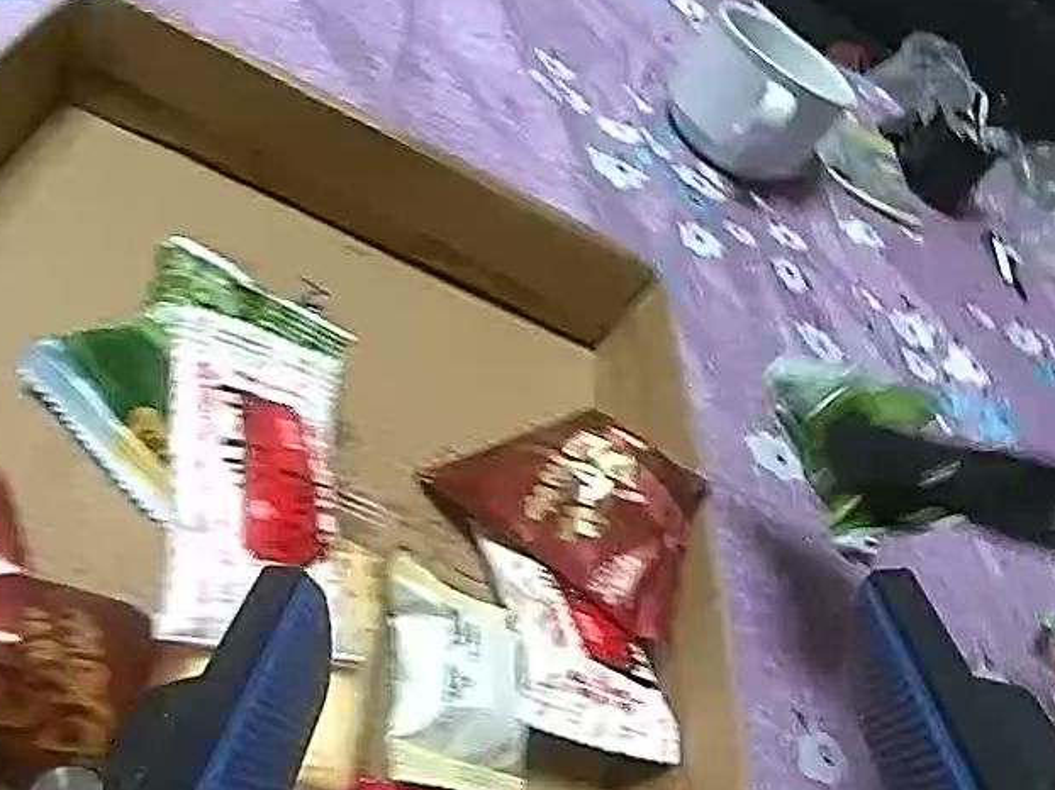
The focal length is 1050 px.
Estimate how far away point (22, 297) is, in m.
0.224
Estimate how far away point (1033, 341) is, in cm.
60.6
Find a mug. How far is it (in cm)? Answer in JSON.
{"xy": [753, 95], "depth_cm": 48.7}
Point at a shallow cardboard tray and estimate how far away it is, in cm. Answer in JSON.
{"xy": [112, 134], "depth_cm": 28.5}
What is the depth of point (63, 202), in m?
0.253
